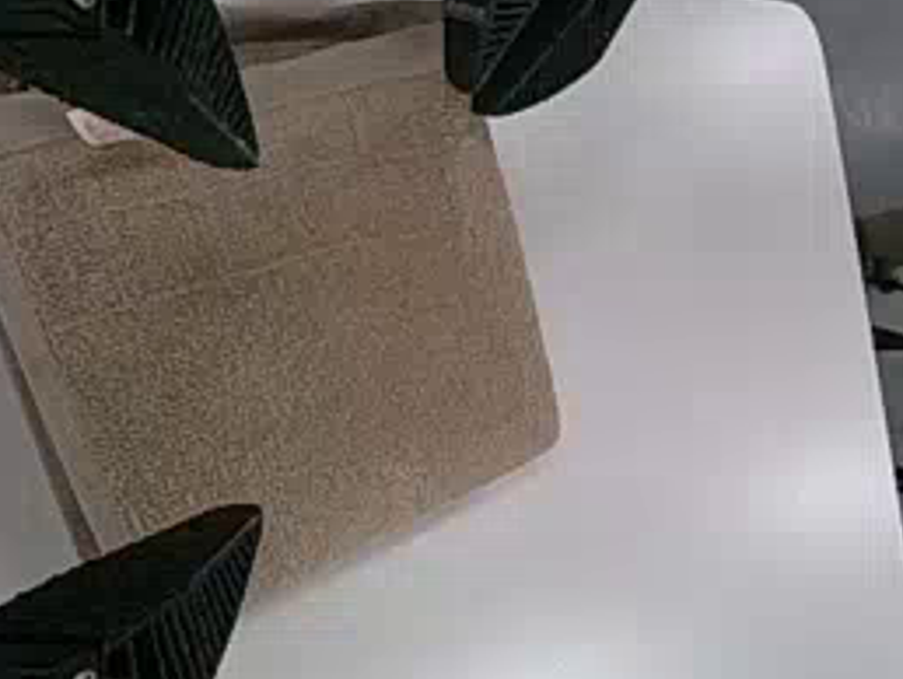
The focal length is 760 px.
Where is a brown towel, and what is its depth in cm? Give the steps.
Location: (267, 323)
Edge pixels: (22, 378), (510, 216)
Span in pixels = √((510 - 22)² + (378 - 216)²) = 514 px
True span ≈ 19.4 cm
Distance = focal length × true span / span in pixels = 760 × 19.4 / 514 = 28.7 cm
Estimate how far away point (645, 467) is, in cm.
43.6
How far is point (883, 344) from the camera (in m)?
1.711
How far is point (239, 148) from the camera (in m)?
0.183
